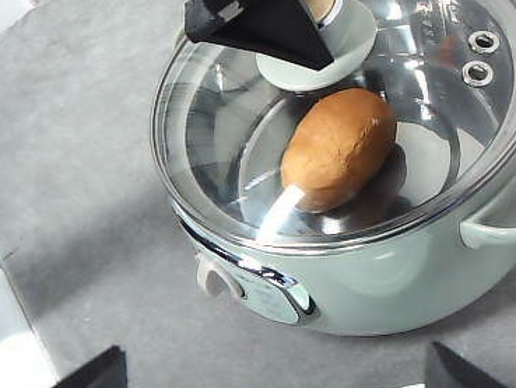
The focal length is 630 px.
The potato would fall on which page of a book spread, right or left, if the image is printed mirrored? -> Left
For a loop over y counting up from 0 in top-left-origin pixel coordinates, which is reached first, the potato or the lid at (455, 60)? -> The lid
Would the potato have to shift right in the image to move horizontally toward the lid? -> Yes
